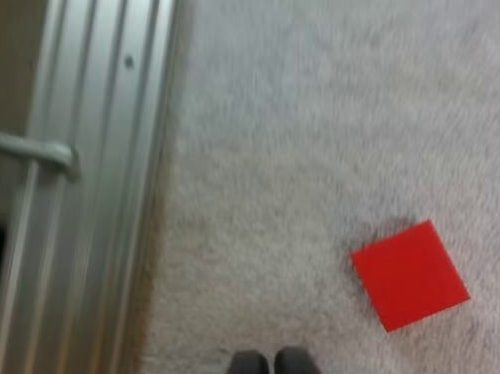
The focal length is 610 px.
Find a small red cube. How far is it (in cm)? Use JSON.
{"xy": [409, 274], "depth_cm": 27.3}
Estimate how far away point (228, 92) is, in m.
0.35
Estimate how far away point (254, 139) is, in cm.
34.2
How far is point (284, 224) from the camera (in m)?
0.33
